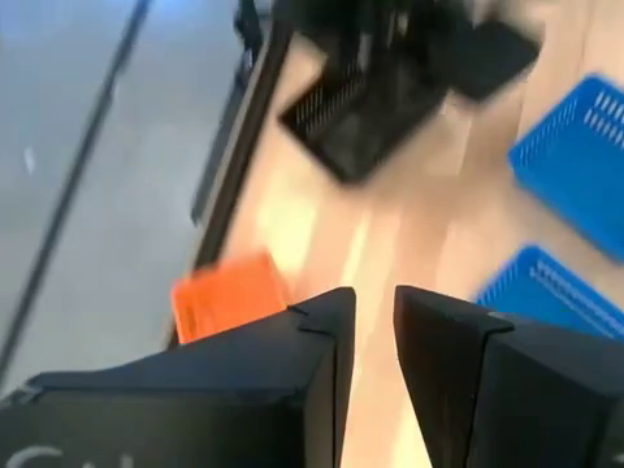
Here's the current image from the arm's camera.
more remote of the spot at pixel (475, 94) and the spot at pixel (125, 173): the spot at pixel (125, 173)
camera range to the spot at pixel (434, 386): 7 centimeters
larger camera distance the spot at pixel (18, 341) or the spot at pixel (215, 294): the spot at pixel (18, 341)
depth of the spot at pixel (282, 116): 45 centimeters
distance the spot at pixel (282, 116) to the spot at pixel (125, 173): 148 centimeters
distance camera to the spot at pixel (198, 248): 49 centimeters
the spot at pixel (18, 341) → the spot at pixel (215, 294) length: 165 centimeters
